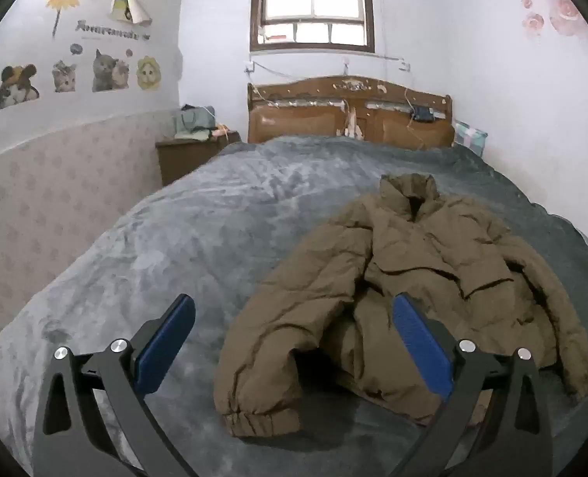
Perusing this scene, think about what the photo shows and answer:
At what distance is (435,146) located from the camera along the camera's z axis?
1683 millimetres

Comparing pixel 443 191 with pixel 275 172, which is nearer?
pixel 443 191

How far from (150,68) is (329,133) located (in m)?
1.673

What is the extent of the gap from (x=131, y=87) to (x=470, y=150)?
105.31 inches

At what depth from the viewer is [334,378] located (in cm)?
25.0

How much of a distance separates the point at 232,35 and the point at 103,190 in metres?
1.824

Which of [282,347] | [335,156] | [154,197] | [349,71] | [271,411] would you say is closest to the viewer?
[271,411]

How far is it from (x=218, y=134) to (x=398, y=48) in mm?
1838

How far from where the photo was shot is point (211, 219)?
0.652 meters

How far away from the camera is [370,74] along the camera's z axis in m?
1.696

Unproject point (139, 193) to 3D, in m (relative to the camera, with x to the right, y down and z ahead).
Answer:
(-1.229, -0.351, 1.587)

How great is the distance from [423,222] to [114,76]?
6.439 ft

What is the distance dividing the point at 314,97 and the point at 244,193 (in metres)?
1.532

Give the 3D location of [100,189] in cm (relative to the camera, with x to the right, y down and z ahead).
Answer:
(-127.4, -30.8, 116.6)

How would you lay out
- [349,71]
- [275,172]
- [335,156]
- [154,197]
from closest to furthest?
1. [154,197]
2. [275,172]
3. [335,156]
4. [349,71]

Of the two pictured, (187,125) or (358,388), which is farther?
(187,125)

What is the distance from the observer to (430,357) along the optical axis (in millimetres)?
71

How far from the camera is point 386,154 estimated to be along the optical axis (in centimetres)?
146.2

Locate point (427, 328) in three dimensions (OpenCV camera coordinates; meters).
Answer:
(0.053, 0.036, 0.080)

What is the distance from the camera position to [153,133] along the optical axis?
163.1cm

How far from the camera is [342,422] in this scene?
20.9cm

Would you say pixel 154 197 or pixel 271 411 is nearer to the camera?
pixel 271 411

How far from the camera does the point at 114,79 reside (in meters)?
1.019
